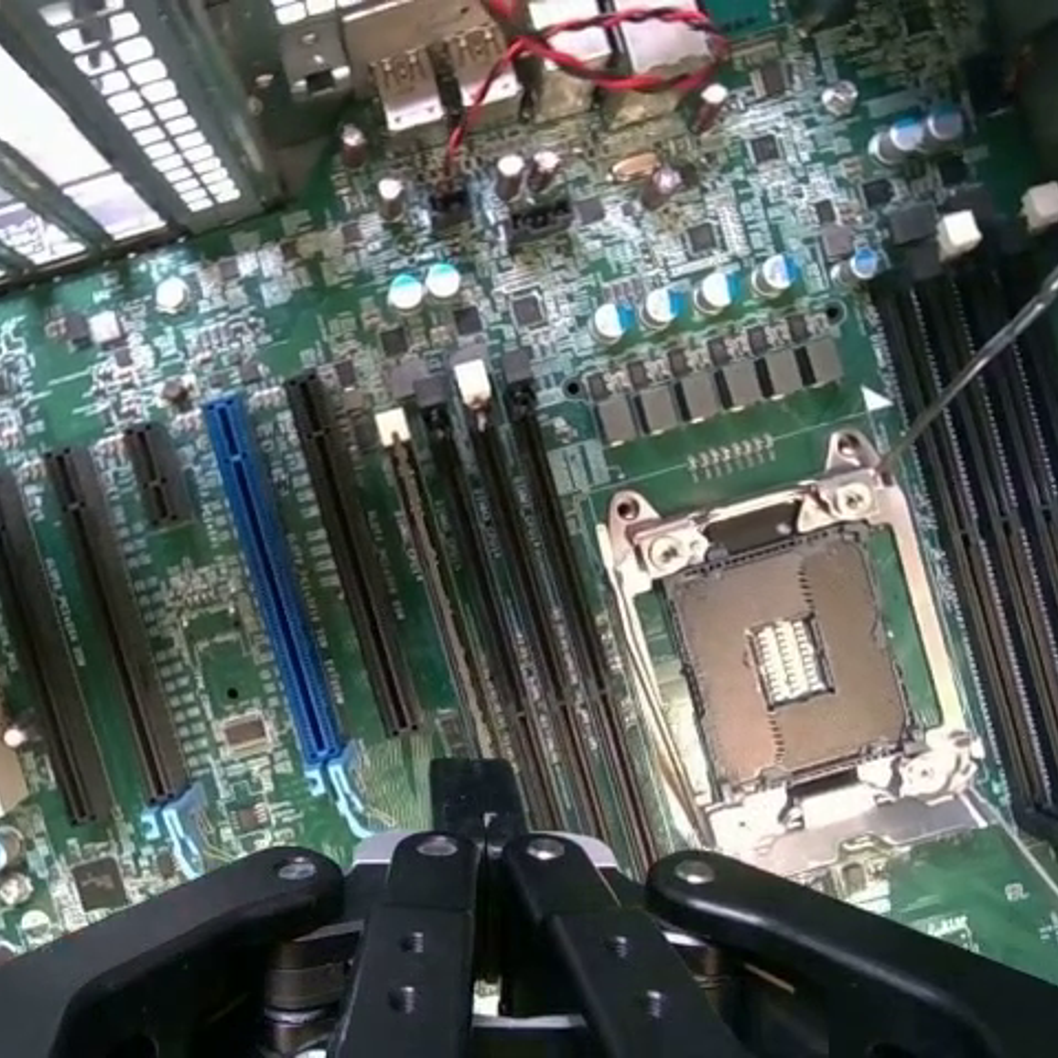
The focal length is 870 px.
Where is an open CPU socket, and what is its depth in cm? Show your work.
Position in the image: (792, 662)
Edges: (746, 499), (844, 856)
Size in the image = √((844 - 746)² + (856 - 499)²) = 370 px
Real size ≈ 9.0 cm
Distance = focal length · real size / size in the image = 870 · 9.0 / 370 = 21.2 cm
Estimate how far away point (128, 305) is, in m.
0.22
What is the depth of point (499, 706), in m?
0.21
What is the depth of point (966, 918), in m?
0.21
